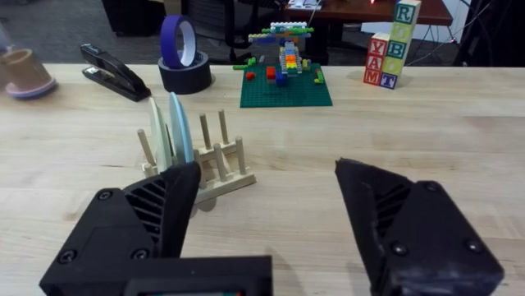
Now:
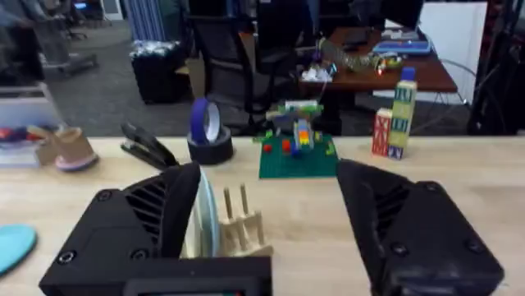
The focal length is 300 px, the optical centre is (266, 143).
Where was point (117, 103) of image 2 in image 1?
[85, 34]
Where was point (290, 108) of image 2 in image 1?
[276, 29]
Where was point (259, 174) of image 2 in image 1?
[240, 103]
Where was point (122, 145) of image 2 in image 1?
[84, 72]
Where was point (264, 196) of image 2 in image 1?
[245, 125]
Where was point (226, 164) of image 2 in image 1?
[204, 91]
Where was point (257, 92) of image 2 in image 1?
[239, 23]
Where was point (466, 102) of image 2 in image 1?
[454, 40]
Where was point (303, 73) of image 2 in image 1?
[290, 1]
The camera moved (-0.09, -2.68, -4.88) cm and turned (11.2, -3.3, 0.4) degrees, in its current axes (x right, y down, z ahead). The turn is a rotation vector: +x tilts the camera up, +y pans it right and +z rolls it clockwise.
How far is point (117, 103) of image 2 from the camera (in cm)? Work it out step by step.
Same point in image 1: (85, 34)
Lens distortion: small
Corrected for the turn = (85, 34) rotated by (-11.2, 3.3, -0.4) degrees = (115, 100)
Shift in y = 100 - 103 = -3 px, too small to triangulate
Depth by eye ≈ 354.2 cm
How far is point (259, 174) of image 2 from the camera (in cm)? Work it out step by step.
Same point in image 1: (240, 103)
Lens distortion: small
Corrected for the turn = (240, 103) rotated by (-11.2, 3.3, -0.4) degrees = (257, 162)
Shift in y = 162 - 174 = -12 px
Pixels from centre = 162 - 143 = 19 px
Depth = (focal length * move down - pixels from centre * move ahead) / shift = (300 * (-2.68) - 19 * (-4.88)) / (-12) = (-804 - (-92.72)) / (-12) = -711.28 / (-12) = 59.3 cm
